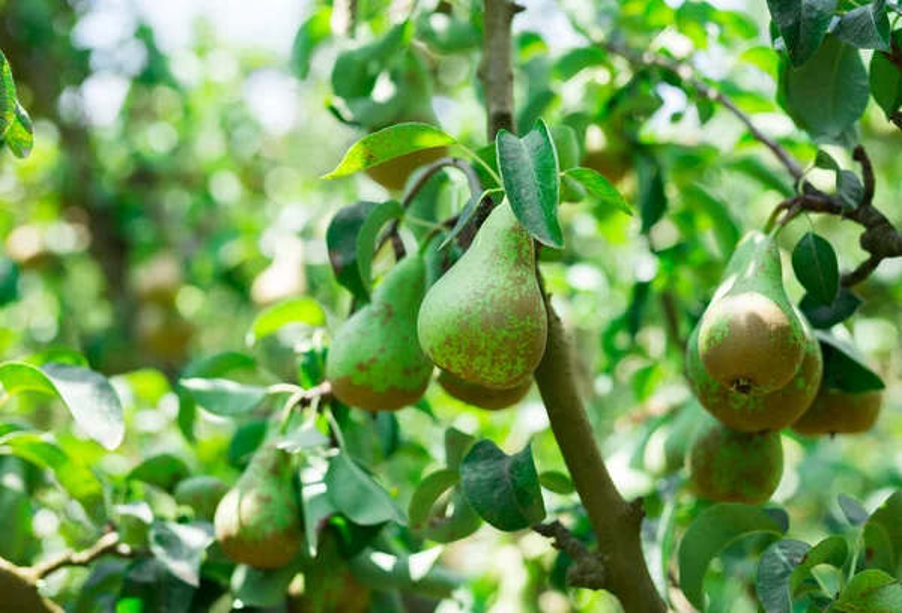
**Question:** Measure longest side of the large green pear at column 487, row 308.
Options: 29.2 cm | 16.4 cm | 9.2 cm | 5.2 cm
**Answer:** 9.2 cm

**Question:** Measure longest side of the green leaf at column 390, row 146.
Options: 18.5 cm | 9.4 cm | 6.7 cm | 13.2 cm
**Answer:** 6.7 cm

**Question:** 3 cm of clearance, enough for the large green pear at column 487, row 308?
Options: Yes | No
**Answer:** No

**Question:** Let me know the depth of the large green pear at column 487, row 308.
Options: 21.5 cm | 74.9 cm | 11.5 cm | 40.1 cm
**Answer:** 74.9 cm

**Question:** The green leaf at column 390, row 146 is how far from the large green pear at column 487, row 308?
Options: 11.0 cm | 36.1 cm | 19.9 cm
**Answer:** 11.0 cm

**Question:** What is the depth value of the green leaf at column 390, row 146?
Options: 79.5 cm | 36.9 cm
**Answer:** 79.5 cm

